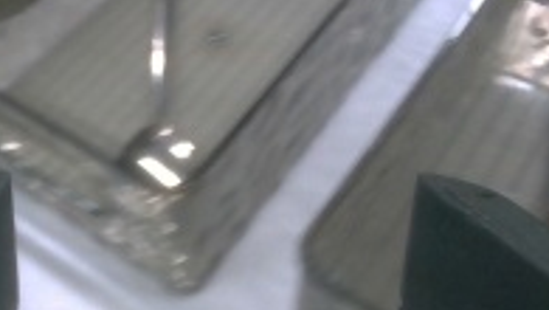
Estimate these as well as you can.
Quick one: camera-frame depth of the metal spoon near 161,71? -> 31.1 cm
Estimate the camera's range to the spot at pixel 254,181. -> 23.6 cm
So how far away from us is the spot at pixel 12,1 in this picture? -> 29.1 cm
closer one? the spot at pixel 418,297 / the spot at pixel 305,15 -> The spot at pixel 418,297
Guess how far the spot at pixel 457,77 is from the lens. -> 27.4 cm
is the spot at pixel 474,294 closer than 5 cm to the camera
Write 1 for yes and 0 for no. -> 0
